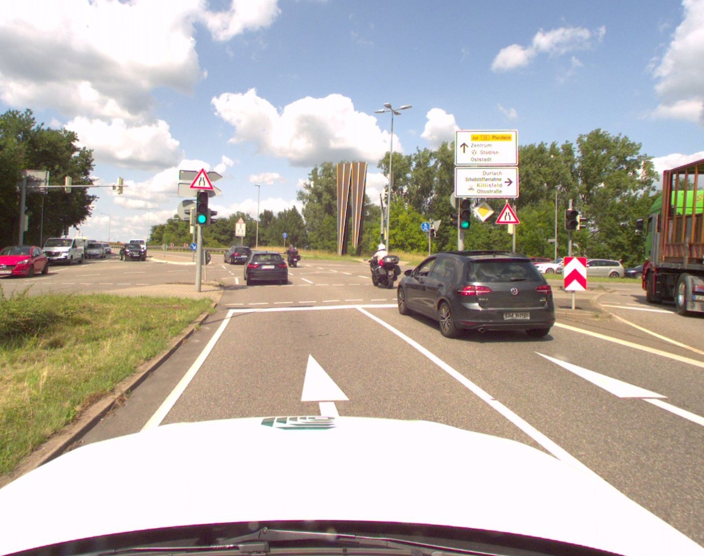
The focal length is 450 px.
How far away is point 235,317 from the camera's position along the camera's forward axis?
10.2 m

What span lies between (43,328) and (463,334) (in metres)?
6.76

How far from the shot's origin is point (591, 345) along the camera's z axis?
7.73 meters

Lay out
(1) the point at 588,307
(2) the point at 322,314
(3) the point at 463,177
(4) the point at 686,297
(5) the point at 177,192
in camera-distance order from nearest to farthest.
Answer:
(2) the point at 322,314, (1) the point at 588,307, (4) the point at 686,297, (5) the point at 177,192, (3) the point at 463,177

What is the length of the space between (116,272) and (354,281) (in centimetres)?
1372

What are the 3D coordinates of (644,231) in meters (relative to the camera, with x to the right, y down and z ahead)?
(9.74, -1.64, 16.80)

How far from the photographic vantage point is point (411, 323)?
9327 mm

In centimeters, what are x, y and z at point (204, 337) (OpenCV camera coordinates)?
(-267, 104, 784)

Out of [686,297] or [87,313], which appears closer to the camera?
[87,313]

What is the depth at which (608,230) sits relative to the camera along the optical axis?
259 ft

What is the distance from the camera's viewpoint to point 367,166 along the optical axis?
188 feet

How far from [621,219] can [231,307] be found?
78.9 m

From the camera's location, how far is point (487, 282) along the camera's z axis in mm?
7363

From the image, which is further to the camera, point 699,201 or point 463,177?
point 463,177

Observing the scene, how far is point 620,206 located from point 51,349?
8487cm

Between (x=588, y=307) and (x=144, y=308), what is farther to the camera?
(x=588, y=307)

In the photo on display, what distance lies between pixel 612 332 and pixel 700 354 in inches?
61.2

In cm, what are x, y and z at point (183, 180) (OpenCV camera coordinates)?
(-591, -332, 1480)

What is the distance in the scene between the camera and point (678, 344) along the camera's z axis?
7967 millimetres

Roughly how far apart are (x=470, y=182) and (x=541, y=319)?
10.6 meters

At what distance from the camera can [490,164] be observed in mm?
17069

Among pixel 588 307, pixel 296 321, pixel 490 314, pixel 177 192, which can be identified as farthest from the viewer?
pixel 177 192

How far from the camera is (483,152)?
17.0m
